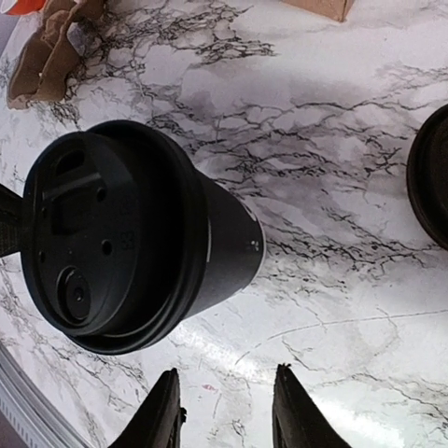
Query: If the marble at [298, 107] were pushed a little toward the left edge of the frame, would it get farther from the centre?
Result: No
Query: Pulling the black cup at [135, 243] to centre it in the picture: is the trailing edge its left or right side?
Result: Left
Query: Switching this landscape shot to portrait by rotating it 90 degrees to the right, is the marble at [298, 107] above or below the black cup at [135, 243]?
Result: Below
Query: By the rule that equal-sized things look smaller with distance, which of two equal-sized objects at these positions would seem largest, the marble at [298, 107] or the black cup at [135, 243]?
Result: The black cup
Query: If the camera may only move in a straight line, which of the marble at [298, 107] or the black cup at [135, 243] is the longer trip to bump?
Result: The marble
